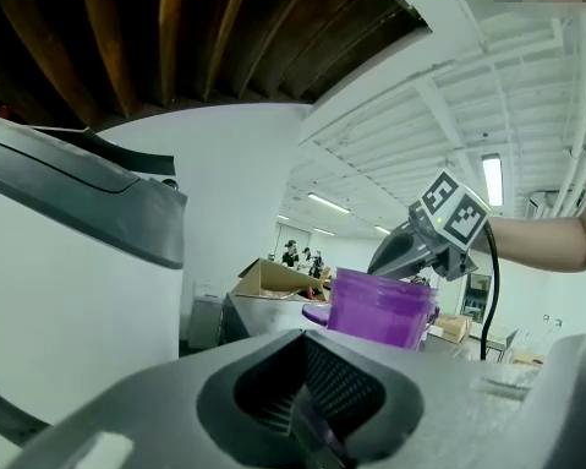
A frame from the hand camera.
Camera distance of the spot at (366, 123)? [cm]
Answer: Estimated at 182 centimeters.
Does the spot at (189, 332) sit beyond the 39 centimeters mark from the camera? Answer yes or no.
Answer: Yes
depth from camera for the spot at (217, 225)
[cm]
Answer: The spot at (217, 225) sits about 135 centimeters away.
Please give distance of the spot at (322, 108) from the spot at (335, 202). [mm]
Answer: It's about 2906 millimeters.
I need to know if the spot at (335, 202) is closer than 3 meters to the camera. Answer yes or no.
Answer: No
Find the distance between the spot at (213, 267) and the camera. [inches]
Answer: 53 inches from the camera.
